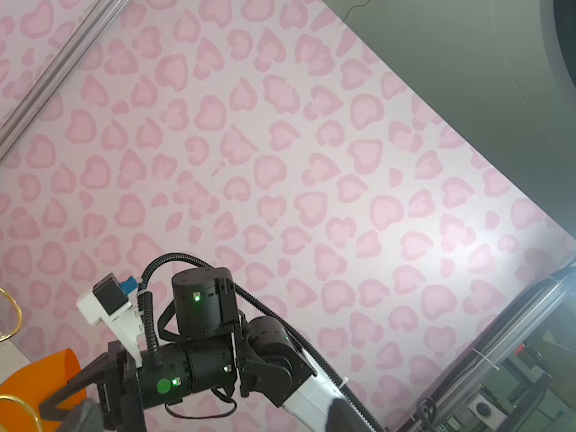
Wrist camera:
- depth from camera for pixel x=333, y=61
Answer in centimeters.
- 77.9 centimeters
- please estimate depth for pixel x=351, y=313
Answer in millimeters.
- 812 millimeters
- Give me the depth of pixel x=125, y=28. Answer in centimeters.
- 69.3 centimeters
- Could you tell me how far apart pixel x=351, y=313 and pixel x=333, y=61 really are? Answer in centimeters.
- 50.0 centimeters
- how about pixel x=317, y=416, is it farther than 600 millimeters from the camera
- no
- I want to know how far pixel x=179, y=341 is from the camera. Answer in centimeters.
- 38.4 centimeters
